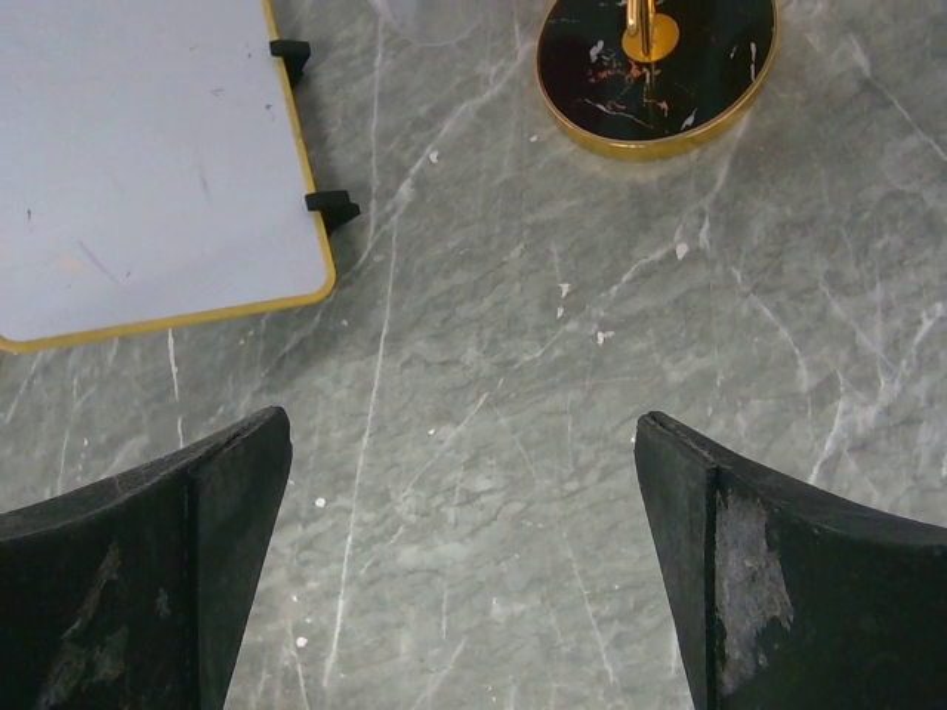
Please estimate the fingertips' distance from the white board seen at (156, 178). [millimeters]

371 mm.

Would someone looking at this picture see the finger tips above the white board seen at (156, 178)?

No.

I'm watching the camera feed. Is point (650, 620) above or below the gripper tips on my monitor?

Below.

